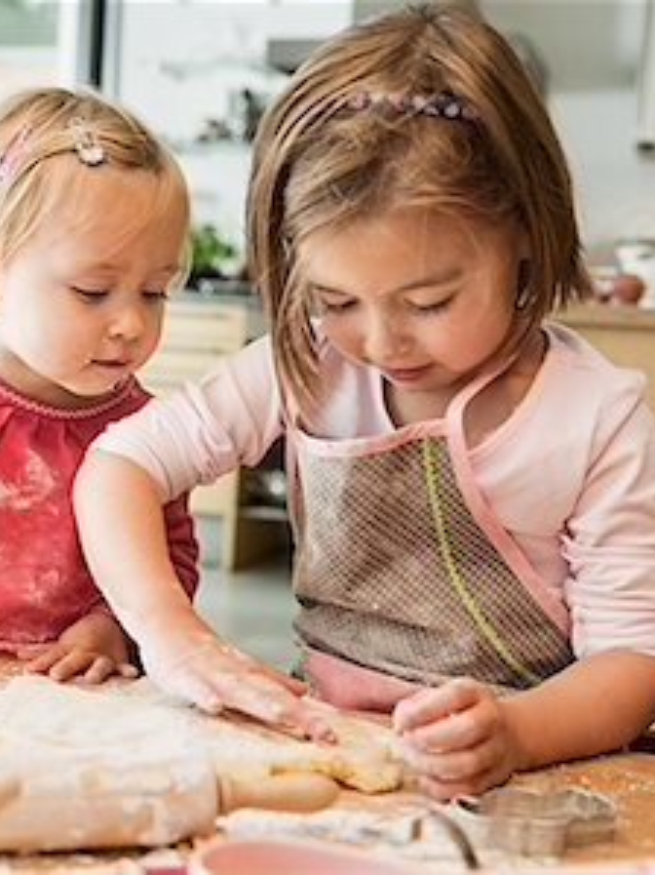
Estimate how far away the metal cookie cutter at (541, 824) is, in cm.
75.6
